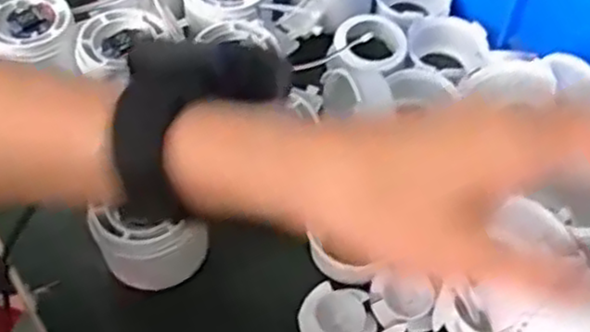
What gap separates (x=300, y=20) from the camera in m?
0.483

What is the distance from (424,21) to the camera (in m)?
0.492

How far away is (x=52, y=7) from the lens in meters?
0.454

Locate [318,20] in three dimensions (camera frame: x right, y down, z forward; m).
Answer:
(0.016, -0.098, 0.486)

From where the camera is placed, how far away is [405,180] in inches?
9.45

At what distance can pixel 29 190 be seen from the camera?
291 millimetres

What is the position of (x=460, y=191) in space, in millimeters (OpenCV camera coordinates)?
(56, 9, 239)

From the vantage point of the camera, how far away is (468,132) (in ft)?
0.786

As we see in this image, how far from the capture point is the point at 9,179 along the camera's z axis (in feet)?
0.937

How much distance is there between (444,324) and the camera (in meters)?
0.372

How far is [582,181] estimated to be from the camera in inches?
15.24
